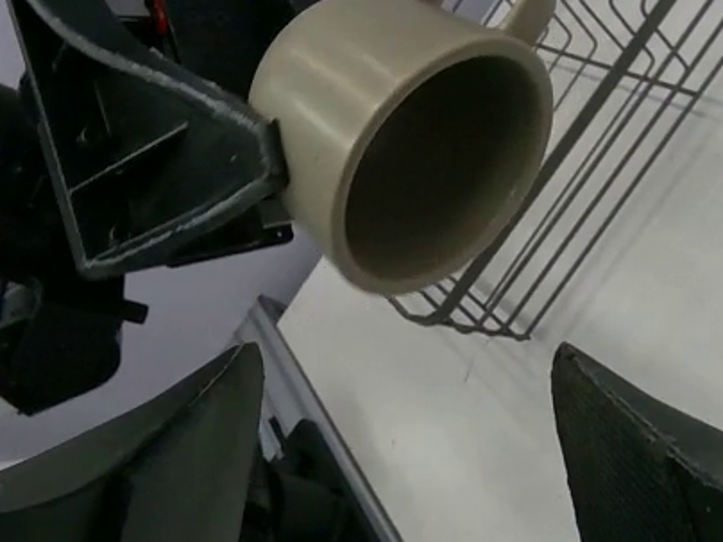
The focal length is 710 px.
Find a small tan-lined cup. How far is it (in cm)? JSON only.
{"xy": [414, 201], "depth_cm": 18.8}
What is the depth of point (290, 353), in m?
0.69
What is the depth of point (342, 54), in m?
0.15
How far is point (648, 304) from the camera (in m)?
0.43
